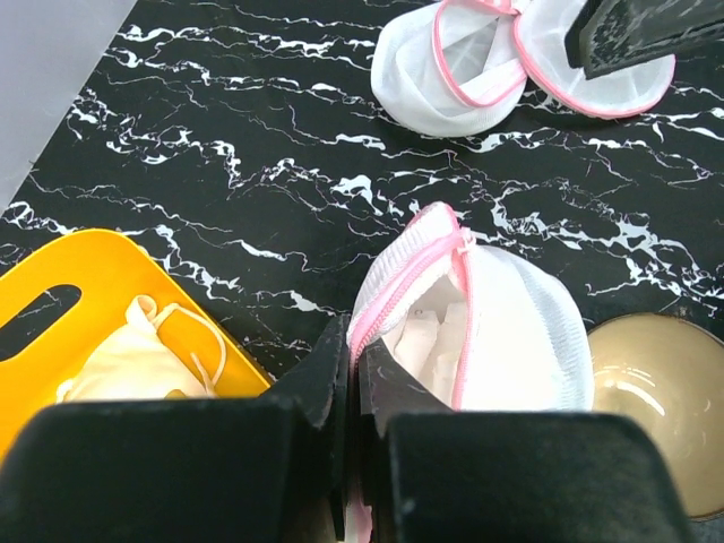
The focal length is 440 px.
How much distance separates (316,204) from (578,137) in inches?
10.42

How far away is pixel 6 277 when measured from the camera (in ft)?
0.98

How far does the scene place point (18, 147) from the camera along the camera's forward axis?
46.2 cm

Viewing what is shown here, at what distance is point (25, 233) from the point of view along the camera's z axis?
1.479ft

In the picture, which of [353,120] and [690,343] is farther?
[353,120]

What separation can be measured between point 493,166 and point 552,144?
6.3 centimetres

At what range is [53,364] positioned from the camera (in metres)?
0.36

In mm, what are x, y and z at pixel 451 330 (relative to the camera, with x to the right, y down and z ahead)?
(38, 24, 188)

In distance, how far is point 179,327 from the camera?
39.1cm

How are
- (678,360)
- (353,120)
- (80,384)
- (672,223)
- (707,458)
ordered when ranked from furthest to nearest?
(353,120) > (672,223) > (80,384) > (678,360) > (707,458)

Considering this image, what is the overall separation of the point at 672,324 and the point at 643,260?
0.10m

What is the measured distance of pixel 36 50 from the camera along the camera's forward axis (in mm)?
456

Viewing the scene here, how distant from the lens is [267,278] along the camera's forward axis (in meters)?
0.41

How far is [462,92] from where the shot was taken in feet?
1.23

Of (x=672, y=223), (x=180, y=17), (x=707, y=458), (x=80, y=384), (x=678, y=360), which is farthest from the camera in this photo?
(x=180, y=17)

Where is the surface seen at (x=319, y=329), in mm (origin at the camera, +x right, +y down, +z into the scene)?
(-39, 47, 387)

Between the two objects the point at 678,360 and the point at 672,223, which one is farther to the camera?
the point at 672,223

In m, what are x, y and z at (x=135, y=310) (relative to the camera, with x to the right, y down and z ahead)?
(-0.195, 0.030, 0.375)

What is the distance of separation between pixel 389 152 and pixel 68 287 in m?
0.34

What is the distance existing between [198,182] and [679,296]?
45.8 cm

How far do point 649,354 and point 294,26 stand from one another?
19.46 inches

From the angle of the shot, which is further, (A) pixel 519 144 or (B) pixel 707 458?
(A) pixel 519 144

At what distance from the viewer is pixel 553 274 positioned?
1.259 ft
